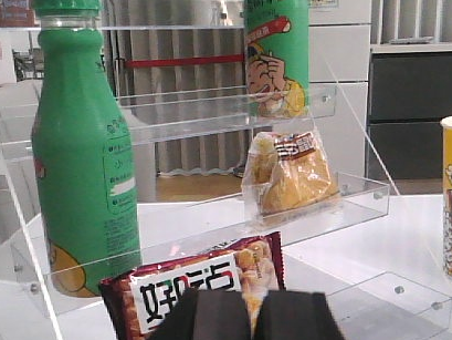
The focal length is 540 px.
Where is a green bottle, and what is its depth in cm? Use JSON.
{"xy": [83, 157], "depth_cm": 35.6}
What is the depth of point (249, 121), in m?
0.529
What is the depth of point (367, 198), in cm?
53.3
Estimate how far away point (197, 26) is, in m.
0.555
